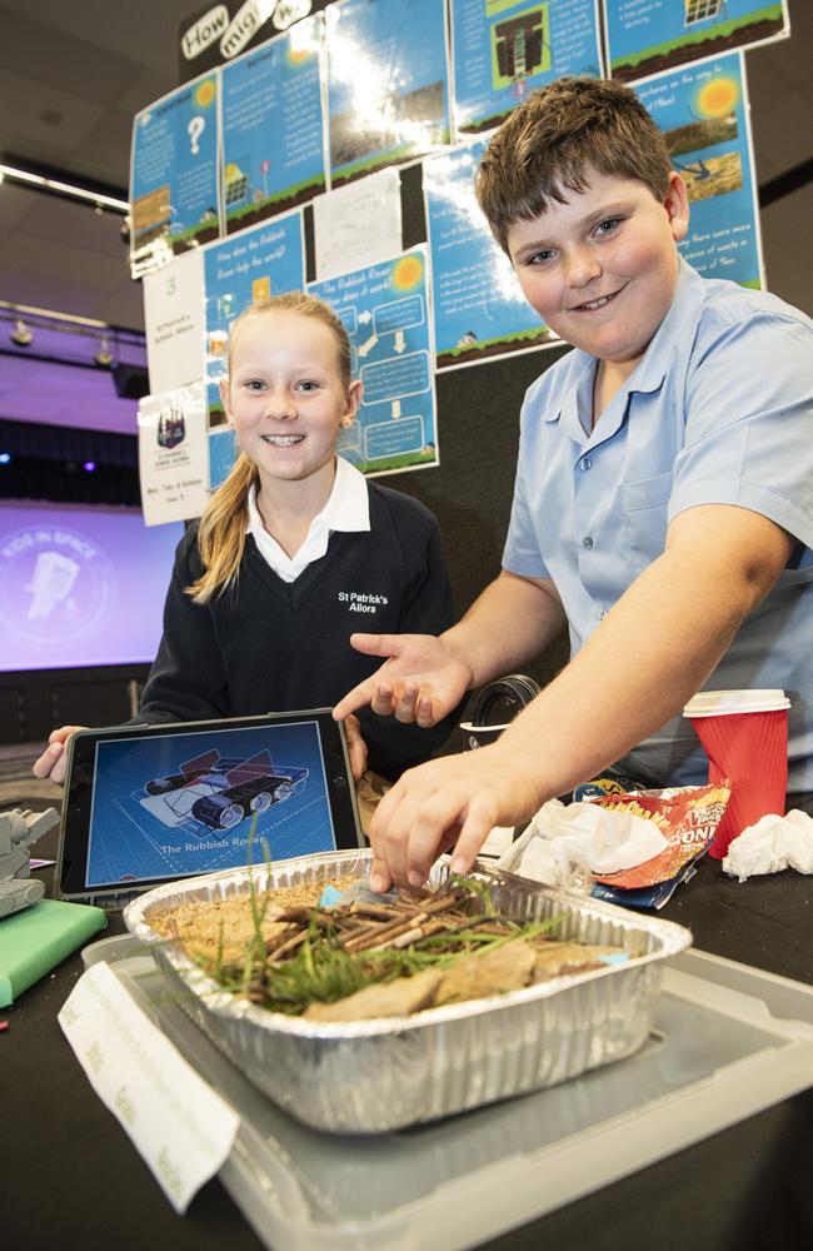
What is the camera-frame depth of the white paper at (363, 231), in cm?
198.3
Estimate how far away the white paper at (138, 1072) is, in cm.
46.6
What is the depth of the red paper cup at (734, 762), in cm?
90.5
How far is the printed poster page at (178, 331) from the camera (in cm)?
236.7
